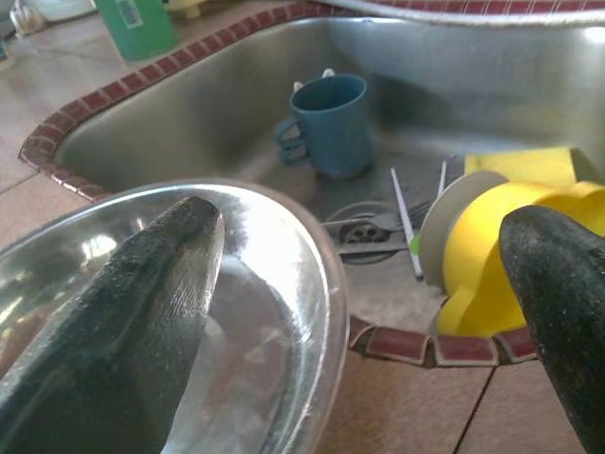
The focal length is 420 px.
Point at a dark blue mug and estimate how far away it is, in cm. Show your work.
Position in the image: (328, 123)
Opposite edges: (317, 78), (328, 177)
Size in pixels = √((328 − 317)² + (177 − 78)²) = 100 px
True size ≈ 10.9 cm
Distance = focal length × true size ÷ size in pixels = 420 × 10.9 ÷ 100 = 45.8 cm
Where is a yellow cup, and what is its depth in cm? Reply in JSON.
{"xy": [476, 249], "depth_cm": 25.5}
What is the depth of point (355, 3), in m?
0.447
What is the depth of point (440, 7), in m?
0.404
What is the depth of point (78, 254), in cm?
17.1
